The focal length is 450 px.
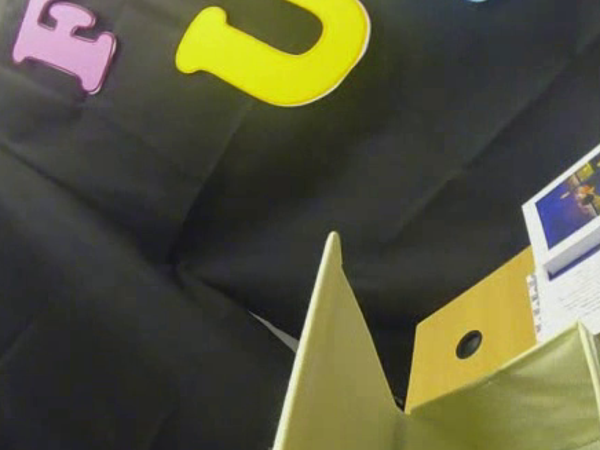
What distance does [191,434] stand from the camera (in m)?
0.799

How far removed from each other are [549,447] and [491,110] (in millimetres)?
600

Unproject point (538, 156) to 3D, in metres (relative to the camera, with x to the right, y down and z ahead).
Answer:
(0.415, -0.164, 0.717)

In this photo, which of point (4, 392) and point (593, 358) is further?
point (4, 392)

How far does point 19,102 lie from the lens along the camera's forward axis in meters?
1.002

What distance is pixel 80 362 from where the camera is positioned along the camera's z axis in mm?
793

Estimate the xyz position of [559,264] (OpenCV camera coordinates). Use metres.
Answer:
(0.319, 0.035, 0.494)

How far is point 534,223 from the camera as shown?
1.910 ft

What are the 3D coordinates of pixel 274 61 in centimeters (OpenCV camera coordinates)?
(-3.9, -35.3, 79.0)

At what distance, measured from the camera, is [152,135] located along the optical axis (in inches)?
37.58

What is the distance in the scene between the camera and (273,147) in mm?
887

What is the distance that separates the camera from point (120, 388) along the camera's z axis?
797 mm

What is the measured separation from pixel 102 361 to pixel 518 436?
78.4 centimetres

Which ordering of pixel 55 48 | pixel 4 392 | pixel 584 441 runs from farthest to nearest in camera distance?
pixel 55 48 → pixel 4 392 → pixel 584 441

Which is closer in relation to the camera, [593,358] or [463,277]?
[593,358]

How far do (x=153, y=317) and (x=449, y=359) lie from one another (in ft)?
2.107

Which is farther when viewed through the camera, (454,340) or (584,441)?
(454,340)

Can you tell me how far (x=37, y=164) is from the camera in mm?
1100

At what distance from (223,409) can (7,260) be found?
0.630m

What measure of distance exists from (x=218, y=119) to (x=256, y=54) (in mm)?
177

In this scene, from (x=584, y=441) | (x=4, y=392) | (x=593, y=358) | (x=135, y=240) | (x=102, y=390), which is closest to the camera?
(x=593, y=358)

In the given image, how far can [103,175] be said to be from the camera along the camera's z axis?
3.462 ft

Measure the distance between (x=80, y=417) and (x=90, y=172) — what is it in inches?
26.99
